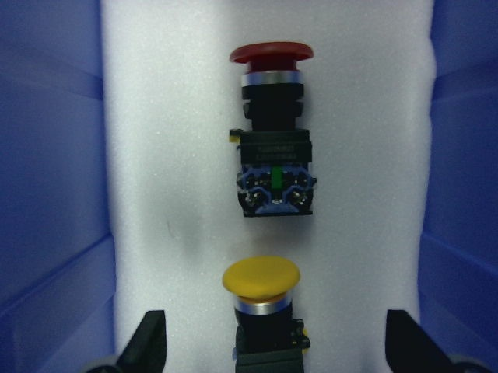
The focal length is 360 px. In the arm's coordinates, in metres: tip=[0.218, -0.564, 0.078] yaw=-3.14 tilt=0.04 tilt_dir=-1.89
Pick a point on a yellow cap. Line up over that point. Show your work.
Yellow cap: pixel (258, 277)
Going straight down, the gripper lands at: (277, 307)
Error right in the image ≈ -0.009 m
Error up in the image ≈ 0.013 m
Image right, in the arm's axes = (cos(yaw), sin(yaw)) = (cos(-3.14), sin(-3.14)) = (-1.000, -0.002)
Image up, in the arm's axes = (-sin(yaw), cos(yaw)) = (0.002, -1.000)
Move = error right · image right + error up · image up = -0.009 · (-1.000, -0.002) + 0.013 · (0.002, -1.000) = (0.009, -0.013) m
Target = tip + move = (0.218, -0.564) + (0.009, -0.013) = (0.227, -0.577) m
Length of the move = √(0.009² + (-0.013)²) = 0.016 m
Lined up already (within 0.02 m)? 0.016 < 0.02, so yes
